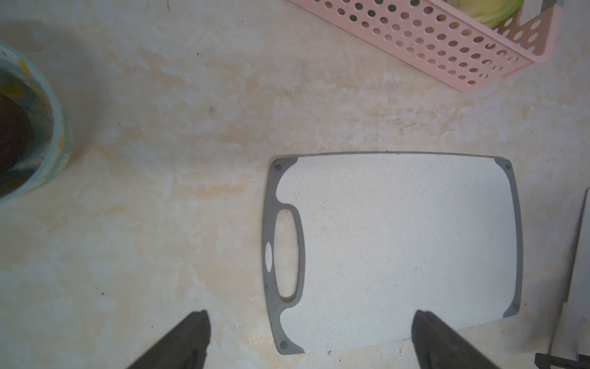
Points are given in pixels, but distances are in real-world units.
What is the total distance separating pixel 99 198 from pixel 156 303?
10.7cm

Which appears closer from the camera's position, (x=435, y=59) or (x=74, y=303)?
(x=74, y=303)

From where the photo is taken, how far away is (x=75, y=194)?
20.5 centimetres

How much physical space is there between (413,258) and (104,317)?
325 mm

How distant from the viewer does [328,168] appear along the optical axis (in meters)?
0.247

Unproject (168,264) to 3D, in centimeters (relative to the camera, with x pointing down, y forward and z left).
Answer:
(7.3, 21.5, 12.3)

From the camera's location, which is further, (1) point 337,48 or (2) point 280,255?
(1) point 337,48

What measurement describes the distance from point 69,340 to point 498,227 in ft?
1.599

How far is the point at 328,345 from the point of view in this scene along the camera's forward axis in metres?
0.237

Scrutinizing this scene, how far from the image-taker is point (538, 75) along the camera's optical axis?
312mm

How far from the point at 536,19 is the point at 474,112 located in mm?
98

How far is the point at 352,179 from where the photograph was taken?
9.87 inches

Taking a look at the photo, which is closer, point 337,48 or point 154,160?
point 154,160

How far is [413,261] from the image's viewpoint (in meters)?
0.259

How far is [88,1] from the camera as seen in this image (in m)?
0.215

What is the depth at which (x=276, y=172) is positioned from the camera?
236mm

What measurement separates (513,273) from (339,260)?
0.823 feet

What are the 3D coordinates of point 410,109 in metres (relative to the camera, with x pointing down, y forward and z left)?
(-0.088, 0.270, -0.145)

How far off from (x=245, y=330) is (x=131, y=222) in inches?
5.89

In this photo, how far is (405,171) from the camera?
263mm

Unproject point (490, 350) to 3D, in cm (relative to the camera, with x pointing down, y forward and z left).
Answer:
(20.2, 27.5, -25.6)
